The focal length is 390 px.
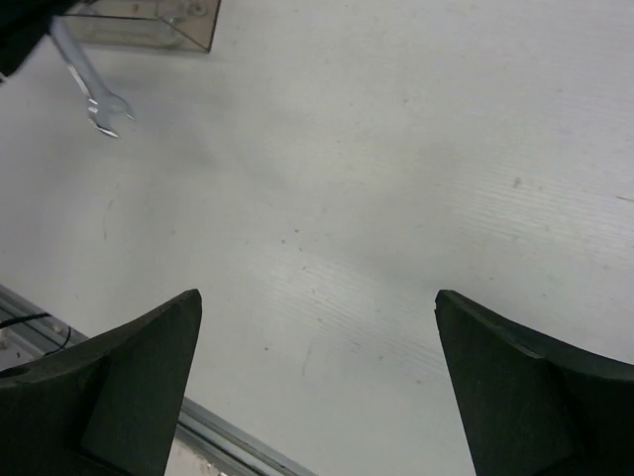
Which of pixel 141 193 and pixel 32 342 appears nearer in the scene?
pixel 141 193

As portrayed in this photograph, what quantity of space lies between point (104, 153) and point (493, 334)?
17.39 inches

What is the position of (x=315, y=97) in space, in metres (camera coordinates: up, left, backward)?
(0.119, 0.005, -0.324)

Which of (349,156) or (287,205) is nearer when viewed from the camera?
(349,156)

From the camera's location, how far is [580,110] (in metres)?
0.251

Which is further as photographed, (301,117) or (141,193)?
(141,193)

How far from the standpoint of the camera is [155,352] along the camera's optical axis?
10.8 centimetres

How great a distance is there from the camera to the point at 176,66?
1.255 feet

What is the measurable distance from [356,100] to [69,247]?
360 millimetres

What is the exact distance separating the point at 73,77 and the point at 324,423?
45.9 cm

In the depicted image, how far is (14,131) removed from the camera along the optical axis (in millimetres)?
483

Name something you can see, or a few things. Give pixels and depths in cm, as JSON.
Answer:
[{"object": "metal rail", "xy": [233, 441], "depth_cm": 34.8}]

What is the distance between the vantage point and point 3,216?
1.603 ft

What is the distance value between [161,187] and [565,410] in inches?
15.16

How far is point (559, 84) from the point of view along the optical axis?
25.5 centimetres

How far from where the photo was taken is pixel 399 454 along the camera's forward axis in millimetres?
290

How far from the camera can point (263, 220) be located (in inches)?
13.40

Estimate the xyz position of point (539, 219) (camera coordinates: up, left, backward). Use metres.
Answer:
(0.014, -0.145, -0.258)
